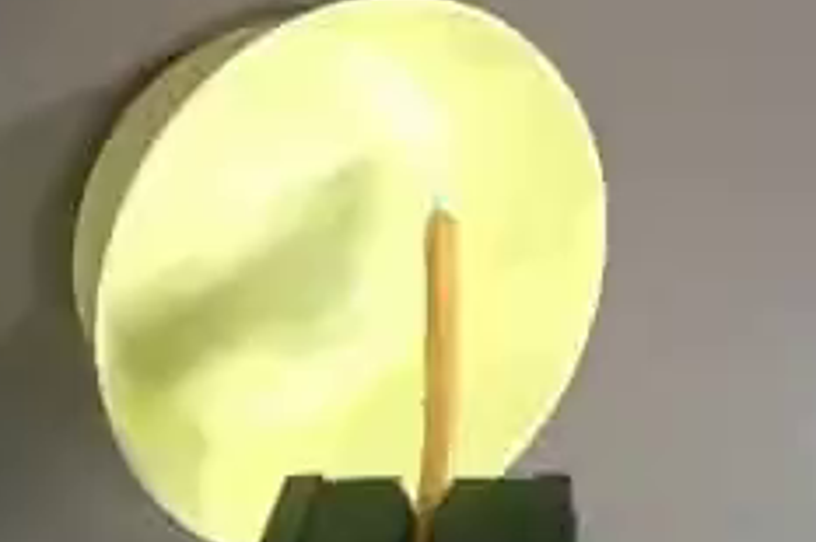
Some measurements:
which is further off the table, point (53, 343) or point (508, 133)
point (508, 133)
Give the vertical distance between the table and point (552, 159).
3.9 centimetres
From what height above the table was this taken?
26.7 centimetres
